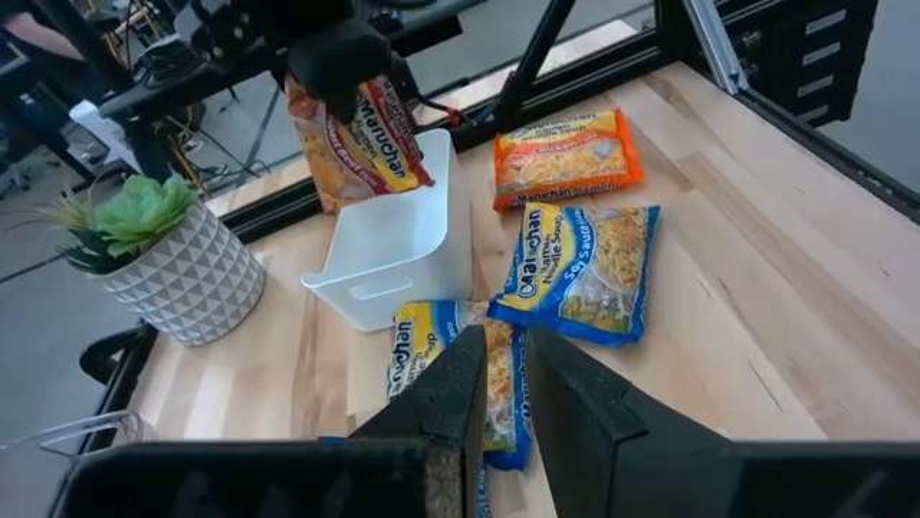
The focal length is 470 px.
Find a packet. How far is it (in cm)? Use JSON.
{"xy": [572, 294], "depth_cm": 34.3}
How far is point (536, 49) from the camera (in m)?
0.535
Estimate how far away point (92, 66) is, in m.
0.917
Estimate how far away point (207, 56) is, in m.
0.306
